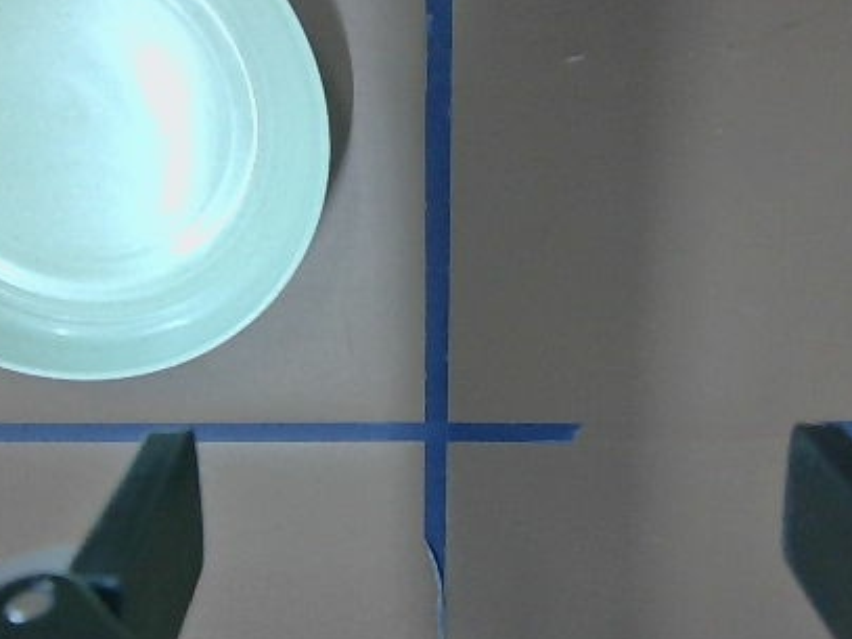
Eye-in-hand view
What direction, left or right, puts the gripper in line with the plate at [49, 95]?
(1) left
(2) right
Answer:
1
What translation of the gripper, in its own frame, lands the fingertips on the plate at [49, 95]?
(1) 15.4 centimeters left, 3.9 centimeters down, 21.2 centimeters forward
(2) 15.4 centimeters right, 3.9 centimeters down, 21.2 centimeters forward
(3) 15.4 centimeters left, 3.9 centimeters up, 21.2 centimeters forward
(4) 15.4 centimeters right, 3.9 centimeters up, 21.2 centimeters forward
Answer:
3
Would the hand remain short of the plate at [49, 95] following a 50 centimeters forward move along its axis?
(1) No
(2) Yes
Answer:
1
